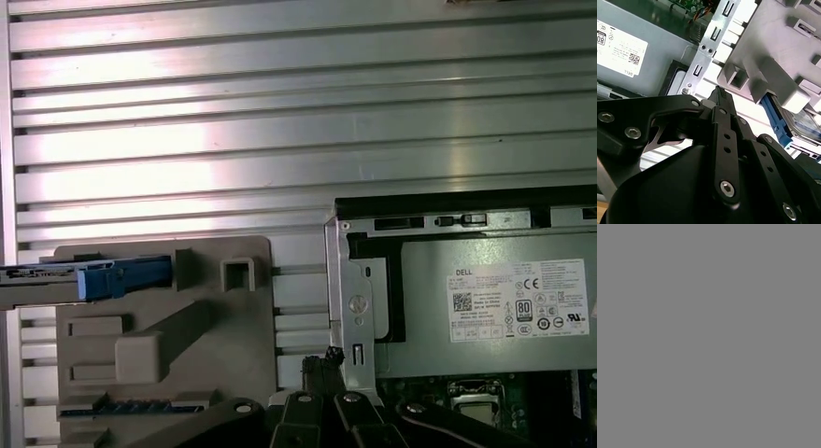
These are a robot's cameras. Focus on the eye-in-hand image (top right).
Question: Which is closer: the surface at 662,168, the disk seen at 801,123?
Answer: The surface at 662,168 is nearer the lens.

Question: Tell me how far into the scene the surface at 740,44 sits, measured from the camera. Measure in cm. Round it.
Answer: 32 centimeters or so.

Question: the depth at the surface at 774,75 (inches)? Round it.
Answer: Depth: 11 inches.

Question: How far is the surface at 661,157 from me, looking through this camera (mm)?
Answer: Approximately 475 millimeters.

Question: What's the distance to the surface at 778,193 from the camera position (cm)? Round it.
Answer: I'd say 7 centimeters.

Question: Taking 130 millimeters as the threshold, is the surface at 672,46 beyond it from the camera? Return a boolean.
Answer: true

